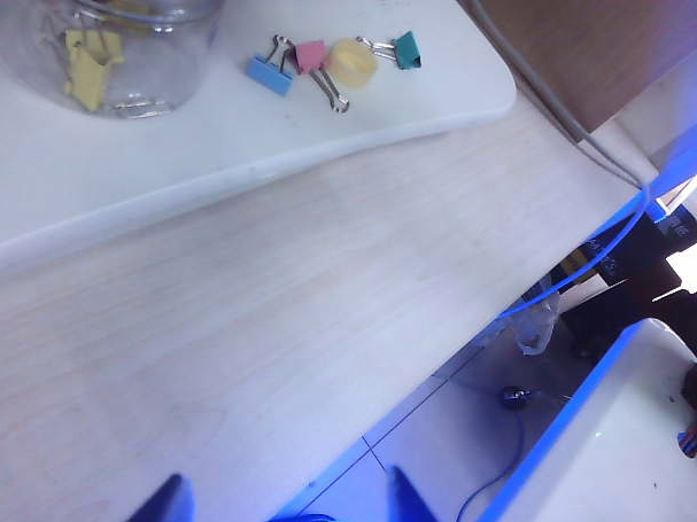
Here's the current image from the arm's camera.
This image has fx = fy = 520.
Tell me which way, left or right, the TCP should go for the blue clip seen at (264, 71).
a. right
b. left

b

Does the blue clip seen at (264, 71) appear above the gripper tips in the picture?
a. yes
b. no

a

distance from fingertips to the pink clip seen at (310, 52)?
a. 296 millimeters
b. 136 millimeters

a

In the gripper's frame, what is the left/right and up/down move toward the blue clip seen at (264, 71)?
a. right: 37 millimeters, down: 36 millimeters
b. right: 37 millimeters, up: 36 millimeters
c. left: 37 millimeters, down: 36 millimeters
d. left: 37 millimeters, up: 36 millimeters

d

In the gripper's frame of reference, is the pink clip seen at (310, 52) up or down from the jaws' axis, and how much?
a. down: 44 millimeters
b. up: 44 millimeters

b

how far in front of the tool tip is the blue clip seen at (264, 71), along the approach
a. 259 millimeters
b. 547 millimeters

a

